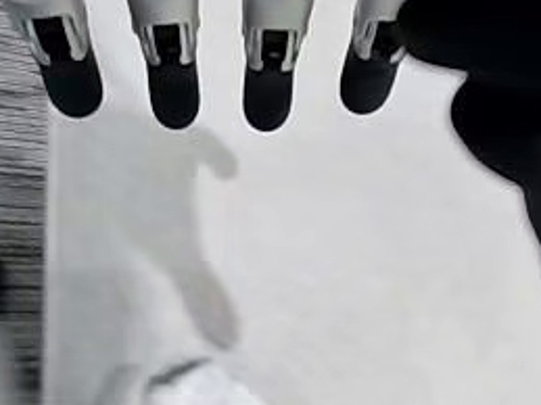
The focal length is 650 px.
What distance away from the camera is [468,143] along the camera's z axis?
0.248ft

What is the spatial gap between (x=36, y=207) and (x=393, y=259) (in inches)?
17.32

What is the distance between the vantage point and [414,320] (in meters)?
0.284

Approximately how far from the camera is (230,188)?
27.7 cm

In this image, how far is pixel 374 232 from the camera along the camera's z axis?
0.286 metres

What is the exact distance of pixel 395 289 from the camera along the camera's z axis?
28.4cm

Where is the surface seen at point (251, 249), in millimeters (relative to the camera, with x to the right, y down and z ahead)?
(-8, 20, 273)

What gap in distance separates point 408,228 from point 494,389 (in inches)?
3.30

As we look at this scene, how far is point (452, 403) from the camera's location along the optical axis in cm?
28.2

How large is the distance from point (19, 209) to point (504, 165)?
2.002ft

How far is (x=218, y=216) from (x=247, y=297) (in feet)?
0.119

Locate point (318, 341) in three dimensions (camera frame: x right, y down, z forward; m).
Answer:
(0.020, 0.058, 0.269)

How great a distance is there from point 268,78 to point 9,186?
505mm

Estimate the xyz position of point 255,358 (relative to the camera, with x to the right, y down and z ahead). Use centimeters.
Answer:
(-0.6, 6.4, 26.1)

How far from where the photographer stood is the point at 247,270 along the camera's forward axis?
0.270 metres

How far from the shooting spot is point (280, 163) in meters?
0.283

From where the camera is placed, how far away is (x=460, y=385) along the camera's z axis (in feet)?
0.937
